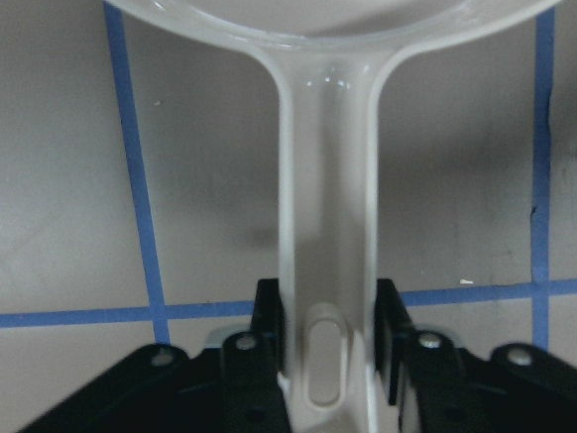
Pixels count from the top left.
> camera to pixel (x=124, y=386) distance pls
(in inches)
I'd estimate 3.7 in.
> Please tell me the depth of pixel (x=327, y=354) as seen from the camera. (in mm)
About 149 mm.
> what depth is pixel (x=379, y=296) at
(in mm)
Around 141 mm.
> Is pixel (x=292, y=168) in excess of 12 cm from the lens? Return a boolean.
true
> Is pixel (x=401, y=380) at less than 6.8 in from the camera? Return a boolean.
true
